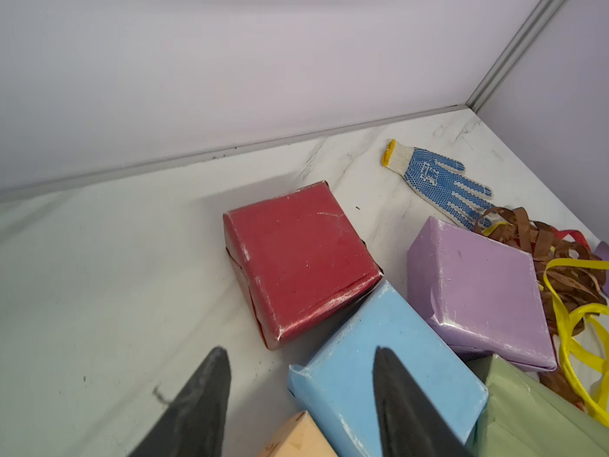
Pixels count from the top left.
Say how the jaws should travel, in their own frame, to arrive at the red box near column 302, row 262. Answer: The gripper should go 0.4cm to the left, 10.7cm down and 18.4cm forward.
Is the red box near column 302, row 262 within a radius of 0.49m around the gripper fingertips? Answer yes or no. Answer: Yes.
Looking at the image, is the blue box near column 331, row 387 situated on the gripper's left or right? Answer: Right, as far as I can tell.
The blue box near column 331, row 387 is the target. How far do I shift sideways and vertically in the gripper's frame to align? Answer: Shift 2.1cm to the right and 15.7cm down.
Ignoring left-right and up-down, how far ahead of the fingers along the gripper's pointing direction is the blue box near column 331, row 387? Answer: Looks like 9.1cm.
